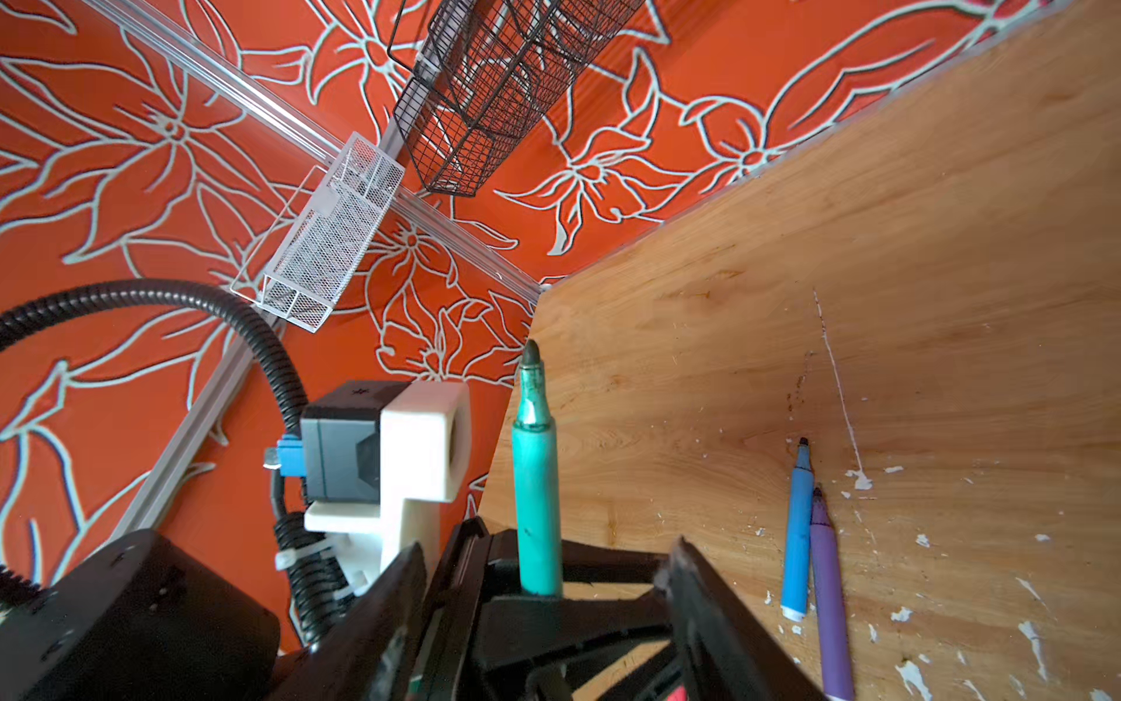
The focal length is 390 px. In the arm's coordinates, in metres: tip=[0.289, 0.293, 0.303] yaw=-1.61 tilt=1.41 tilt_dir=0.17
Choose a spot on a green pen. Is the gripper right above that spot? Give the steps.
Green pen: pixel (546, 551)
Going straight down, the gripper lands at: (955, 692)
Offset right in the picture ≈ -0.030 m
Offset up in the picture ≈ 0.017 m
Picture right, in the arm's axes = (cos(yaw), sin(yaw)) = (cos(-1.61), sin(-1.61)) = (-0.039, -0.999)
Picture up, in the arm's axes = (-sin(yaw), cos(yaw)) = (0.999, -0.039)
Move = offset right × picture right + offset up × picture up = -0.030 × (-0.039, -0.999) + 0.017 × (0.999, -0.039) = (0.018, 0.029) m
Target = tip + move = (0.289, 0.293) + (0.018, 0.029) = (0.307, 0.322) m
Distance to move = √(0.018² + 0.029²) = 0.034 m
Lined up (within 0.02 m)? 0.034 ≥ 0.02, so no
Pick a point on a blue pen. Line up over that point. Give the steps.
Blue pen: pixel (796, 571)
Going straight down, the gripper lands at: (955, 692)
Offset right in the picture ≈ -0.049 m
Offset up in the picture ≈ 0.067 m
Picture right, in the arm's axes = (cos(yaw), sin(yaw)) = (cos(-1.61), sin(-1.61)) = (-0.039, -0.999)
Picture up, in the arm's axes = (-sin(yaw), cos(yaw)) = (0.999, -0.039)
Move = offset right × picture right + offset up × picture up = -0.049 × (-0.039, -0.999) + 0.067 × (0.999, -0.039) = (0.069, 0.046) m
Target = tip + move = (0.289, 0.293) + (0.069, 0.046) = (0.358, 0.339) m
Distance to move = √(0.069² + 0.046²) = 0.083 m
Lined up before moving (within 0.02 m)? 0.083 ≥ 0.02, so no
